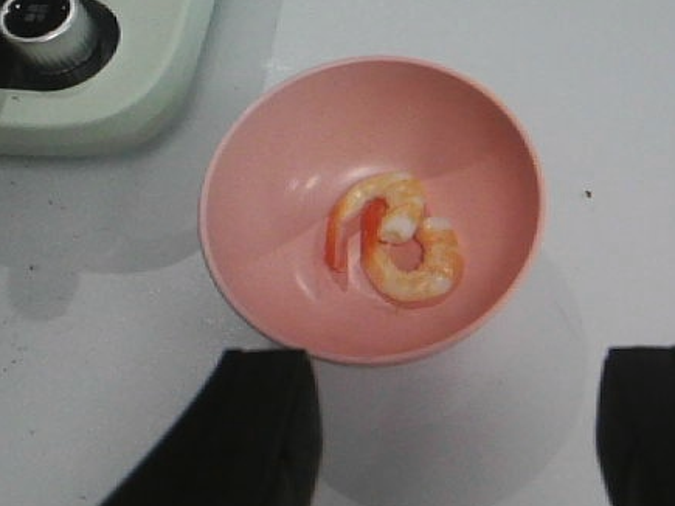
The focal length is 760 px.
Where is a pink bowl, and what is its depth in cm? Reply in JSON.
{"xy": [349, 120], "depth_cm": 34.2}
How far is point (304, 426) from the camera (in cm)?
10.5
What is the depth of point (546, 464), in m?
0.31
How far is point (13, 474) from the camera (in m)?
0.31
